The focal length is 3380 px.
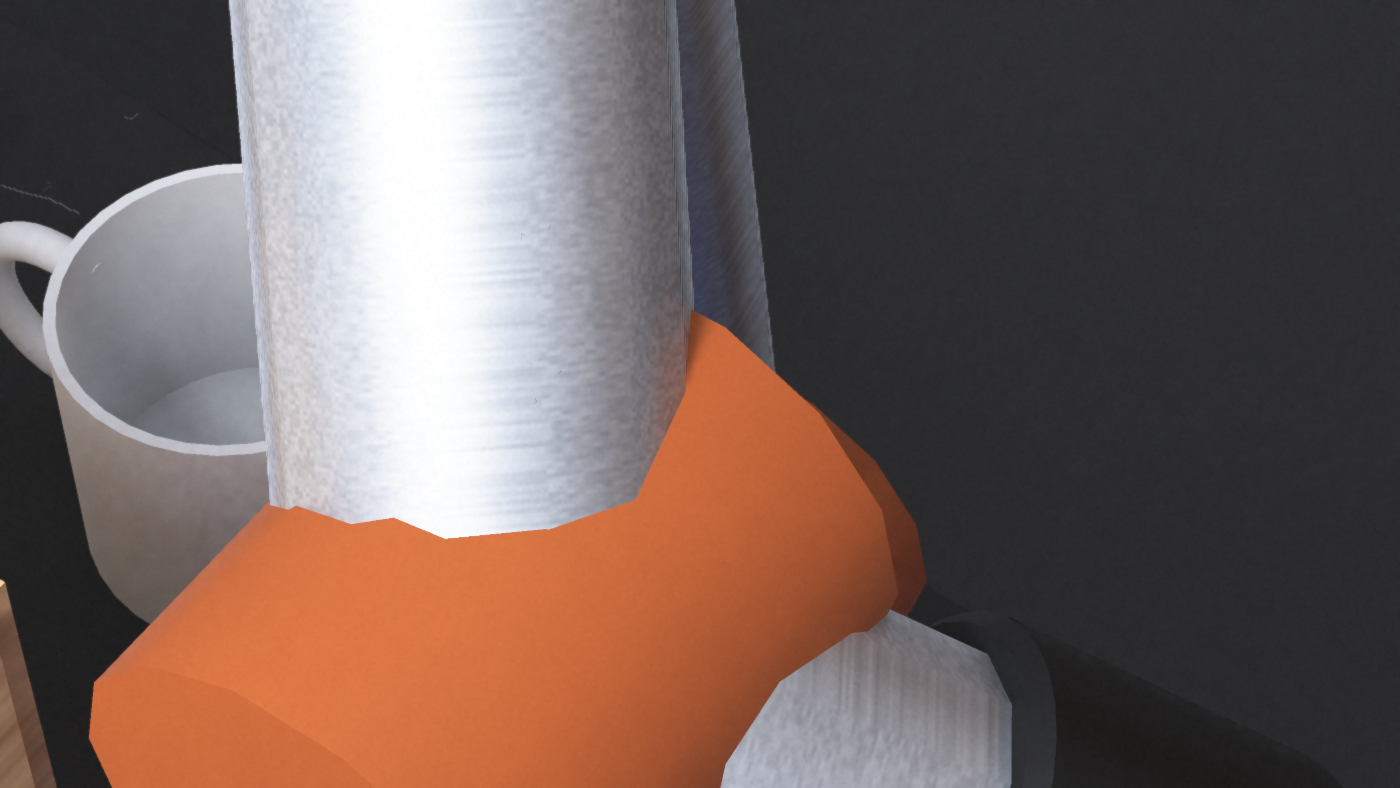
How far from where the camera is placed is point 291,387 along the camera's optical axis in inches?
18.35

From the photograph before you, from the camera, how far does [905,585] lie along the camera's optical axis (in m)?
0.733

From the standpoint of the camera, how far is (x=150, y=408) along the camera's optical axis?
88.1 centimetres

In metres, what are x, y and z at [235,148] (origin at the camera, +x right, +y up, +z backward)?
(-0.249, 0.132, -1.812)

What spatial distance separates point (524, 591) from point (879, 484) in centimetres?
27.5

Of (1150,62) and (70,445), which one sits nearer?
(70,445)

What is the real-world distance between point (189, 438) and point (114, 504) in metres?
0.069

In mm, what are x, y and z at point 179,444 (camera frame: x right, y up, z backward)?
(-120, -12, -779)

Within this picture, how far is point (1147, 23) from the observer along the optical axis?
188.1cm

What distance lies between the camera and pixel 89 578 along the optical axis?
33.58 inches

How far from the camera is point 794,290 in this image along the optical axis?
5.766ft

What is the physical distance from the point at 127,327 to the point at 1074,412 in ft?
3.020

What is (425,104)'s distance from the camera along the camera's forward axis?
44.7 centimetres

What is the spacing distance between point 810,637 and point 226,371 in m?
0.433

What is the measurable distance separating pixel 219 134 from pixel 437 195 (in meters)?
1.392

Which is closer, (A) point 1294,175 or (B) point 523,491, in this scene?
(B) point 523,491

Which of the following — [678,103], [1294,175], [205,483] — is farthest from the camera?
[1294,175]

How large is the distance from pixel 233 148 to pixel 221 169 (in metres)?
0.993

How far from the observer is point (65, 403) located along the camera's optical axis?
2.613 feet

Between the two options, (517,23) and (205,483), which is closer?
(517,23)

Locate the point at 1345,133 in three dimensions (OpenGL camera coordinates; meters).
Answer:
(0.350, 0.141, -1.832)

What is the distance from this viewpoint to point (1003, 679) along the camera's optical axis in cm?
50.9

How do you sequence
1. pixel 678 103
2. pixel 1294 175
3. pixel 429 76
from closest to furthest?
pixel 429 76 < pixel 678 103 < pixel 1294 175
